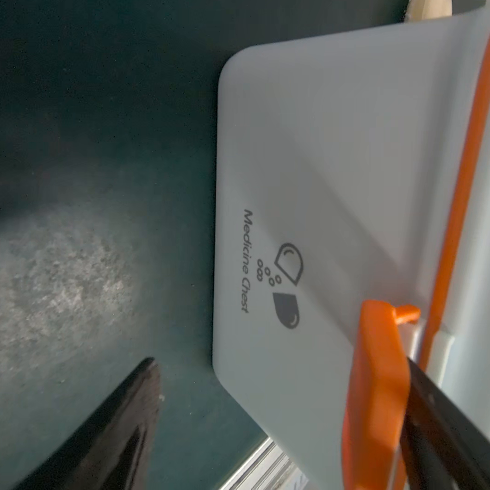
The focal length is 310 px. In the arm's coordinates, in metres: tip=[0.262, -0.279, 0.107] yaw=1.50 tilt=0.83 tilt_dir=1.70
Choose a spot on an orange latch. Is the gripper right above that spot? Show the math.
Orange latch: pixel (374, 395)
Going straight down, the gripper lands at: (276, 380)
Error right in the picture ≈ 0.006 m
Error up in the picture ≈ 0.010 m (measured in the arm's xy plane; from this camera angle, the point appears below the landing spot)
Picture right, in the arm's axes = (cos(yaw), sin(yaw)) = (cos(1.50), sin(1.50)) = (0.071, 0.997)
Picture up, in the arm's axes = (-sin(yaw), cos(yaw)) = (-0.997, 0.071)
Move = error right × picture right + error up × picture up = 0.006 × (0.071, 0.997) + 0.010 × (-0.997, 0.071) = (-0.010, 0.007) m
Target = tip + move = (0.262, -0.279) + (-0.010, 0.007) = (0.252, -0.272) m
Distance to move = √((-0.010)² + 0.007²) = 0.012 m
Lined up (within 0.02 m)? 0.012 < 0.02, so yes
